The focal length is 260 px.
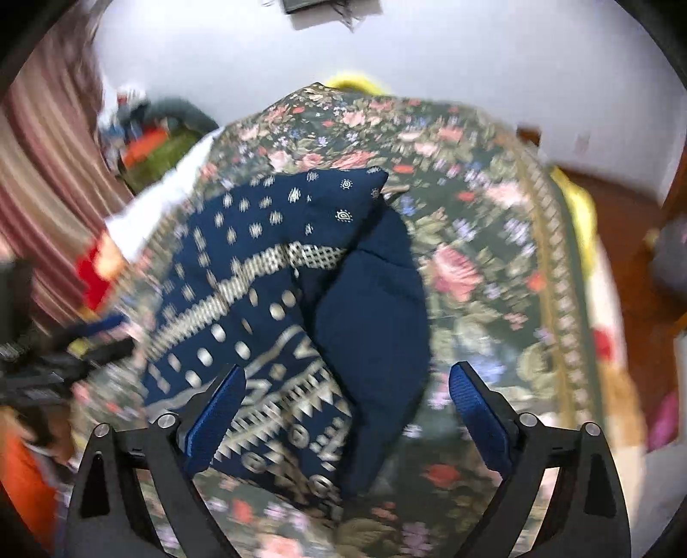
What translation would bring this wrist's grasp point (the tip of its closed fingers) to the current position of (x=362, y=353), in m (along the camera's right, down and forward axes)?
(0.011, 0.008, 0.052)

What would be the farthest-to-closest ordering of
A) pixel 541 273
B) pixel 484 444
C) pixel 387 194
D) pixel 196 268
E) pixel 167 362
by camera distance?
1. pixel 387 194
2. pixel 541 273
3. pixel 196 268
4. pixel 167 362
5. pixel 484 444

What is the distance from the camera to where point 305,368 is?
0.160m

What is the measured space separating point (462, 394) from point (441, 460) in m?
0.086

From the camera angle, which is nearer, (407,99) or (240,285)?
(240,285)

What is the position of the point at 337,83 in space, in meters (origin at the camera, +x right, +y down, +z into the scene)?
(-0.040, -1.022, 1.021)

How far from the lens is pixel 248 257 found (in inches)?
7.21

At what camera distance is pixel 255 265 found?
0.182m

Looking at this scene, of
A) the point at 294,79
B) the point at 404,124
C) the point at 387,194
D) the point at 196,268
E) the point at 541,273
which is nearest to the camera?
the point at 196,268

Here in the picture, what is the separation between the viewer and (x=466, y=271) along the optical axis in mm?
217

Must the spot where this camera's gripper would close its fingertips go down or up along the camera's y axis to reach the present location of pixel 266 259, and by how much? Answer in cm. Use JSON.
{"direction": "up", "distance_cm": 5.8}

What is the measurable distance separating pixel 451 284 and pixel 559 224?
0.164 metres

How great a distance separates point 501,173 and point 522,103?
1.162 m

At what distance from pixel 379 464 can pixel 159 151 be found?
1.691m

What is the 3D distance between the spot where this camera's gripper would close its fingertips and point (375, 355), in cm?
5.5

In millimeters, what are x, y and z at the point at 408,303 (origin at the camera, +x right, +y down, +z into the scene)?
(48, 10, 197)

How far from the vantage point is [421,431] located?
154 mm

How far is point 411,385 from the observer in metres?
0.165

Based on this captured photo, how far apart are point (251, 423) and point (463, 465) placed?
0.450 ft

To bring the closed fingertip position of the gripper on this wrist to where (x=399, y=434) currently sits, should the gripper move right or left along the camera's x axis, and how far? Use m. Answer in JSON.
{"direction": "right", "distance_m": 0.035}

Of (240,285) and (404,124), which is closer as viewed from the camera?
(240,285)

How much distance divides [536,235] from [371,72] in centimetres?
122.6

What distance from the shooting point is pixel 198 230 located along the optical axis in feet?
0.644

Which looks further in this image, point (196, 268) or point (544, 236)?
point (544, 236)

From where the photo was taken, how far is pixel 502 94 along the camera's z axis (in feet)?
2.752

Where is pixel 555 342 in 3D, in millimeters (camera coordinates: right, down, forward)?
(167, 42, 159)

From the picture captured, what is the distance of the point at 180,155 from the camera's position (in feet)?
3.993
